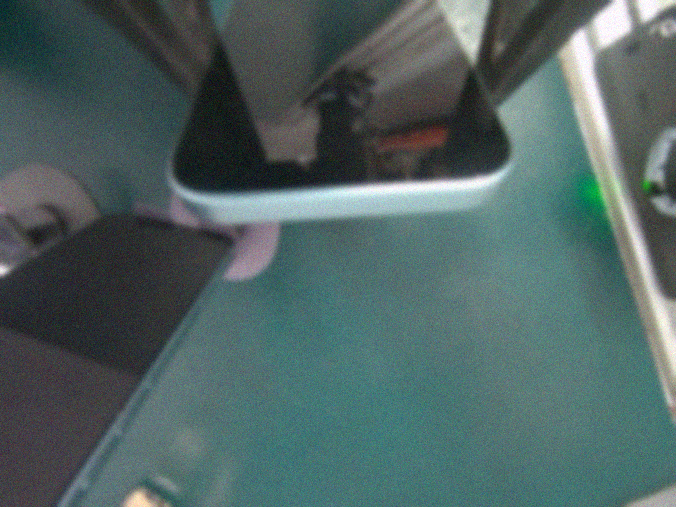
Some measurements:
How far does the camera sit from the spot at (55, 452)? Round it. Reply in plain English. The camera is separated from the spot at (55, 452) by 0.07 m.
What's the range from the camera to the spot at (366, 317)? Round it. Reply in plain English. The camera depth at the spot at (366, 317) is 0.24 m.
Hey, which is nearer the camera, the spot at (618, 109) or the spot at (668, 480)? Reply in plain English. Of the spot at (668, 480) and the spot at (618, 109), the one nearer the lens is the spot at (618, 109).
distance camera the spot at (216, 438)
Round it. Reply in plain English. The spot at (216, 438) sits 0.26 m from the camera.
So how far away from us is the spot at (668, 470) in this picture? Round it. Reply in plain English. The spot at (668, 470) sits 0.26 m from the camera.
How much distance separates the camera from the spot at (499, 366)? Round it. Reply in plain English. The camera is separated from the spot at (499, 366) by 0.24 m.
